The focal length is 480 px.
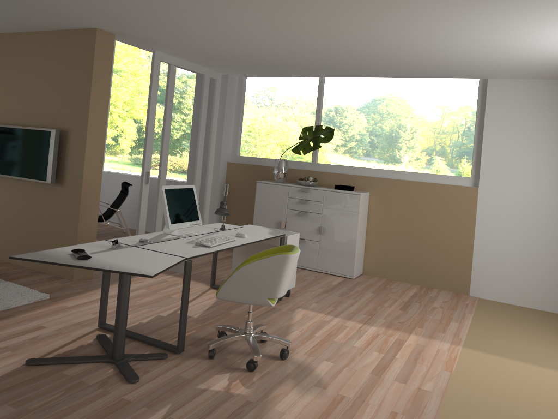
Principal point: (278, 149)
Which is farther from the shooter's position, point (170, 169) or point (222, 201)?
point (170, 169)

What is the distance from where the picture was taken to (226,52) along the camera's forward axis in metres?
5.62

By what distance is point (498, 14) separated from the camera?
3447 mm

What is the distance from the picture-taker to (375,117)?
21.4 feet

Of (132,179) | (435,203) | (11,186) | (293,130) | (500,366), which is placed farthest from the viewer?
(132,179)

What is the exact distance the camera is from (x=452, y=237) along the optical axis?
5902mm

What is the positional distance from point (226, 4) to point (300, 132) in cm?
342

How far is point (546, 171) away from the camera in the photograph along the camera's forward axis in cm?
548

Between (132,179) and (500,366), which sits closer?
(500,366)

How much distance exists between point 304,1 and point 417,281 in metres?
4.04

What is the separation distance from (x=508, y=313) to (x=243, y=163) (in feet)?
13.3

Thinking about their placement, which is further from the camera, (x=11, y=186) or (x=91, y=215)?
(x=11, y=186)

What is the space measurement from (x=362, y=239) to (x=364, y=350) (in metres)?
2.52

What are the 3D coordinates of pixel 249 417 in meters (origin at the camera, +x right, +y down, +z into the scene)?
(-0.17, 1.50, 2.69)

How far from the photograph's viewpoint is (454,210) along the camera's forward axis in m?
5.90

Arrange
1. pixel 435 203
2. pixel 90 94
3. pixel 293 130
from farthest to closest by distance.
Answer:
pixel 293 130
pixel 435 203
pixel 90 94

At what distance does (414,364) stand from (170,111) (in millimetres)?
4198

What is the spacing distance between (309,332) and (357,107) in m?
3.44

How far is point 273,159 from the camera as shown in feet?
23.6

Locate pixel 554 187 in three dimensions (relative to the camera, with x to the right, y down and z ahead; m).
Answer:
(3.12, 0.42, 5.43)

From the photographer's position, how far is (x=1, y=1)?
4.29 metres

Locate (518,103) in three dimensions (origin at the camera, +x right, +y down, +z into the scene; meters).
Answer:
(2.82, -0.55, 5.64)

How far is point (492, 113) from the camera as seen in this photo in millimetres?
5761
